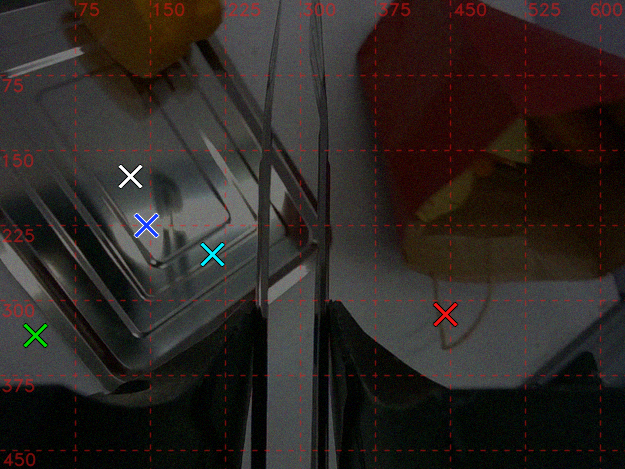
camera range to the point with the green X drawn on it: 29 centimeters.
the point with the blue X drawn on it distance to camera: 34 centimeters.
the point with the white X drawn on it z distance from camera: 34 centimeters.
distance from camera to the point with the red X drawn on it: 49 centimeters.
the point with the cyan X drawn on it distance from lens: 36 centimeters.
